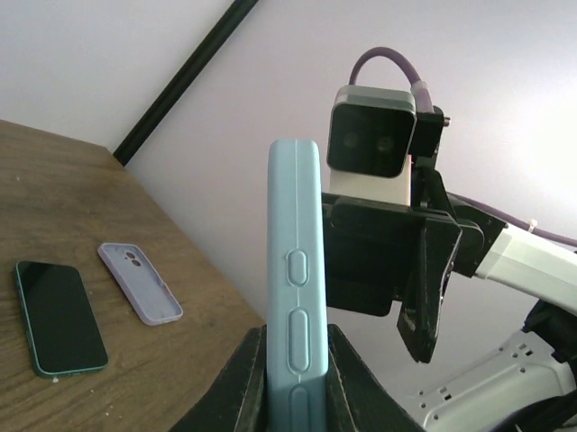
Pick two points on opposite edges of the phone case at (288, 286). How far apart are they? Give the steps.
Actual size ≈ 1.2 cm
Edges: (268, 286), (325, 286)
Apparent size = 325 - 268 = 57 px
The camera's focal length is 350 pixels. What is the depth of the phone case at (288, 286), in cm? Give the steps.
Depth = focal length * actual size / apparent size = 350 * 1.2 / 57 = 7.4 cm
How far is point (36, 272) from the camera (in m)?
0.40
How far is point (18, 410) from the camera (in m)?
0.29
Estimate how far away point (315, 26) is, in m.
0.79
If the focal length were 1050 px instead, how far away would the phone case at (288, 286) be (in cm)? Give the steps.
Depth = focal length * actual size / apparent size = 1050 * 1.2 / 57 = 22.1 cm
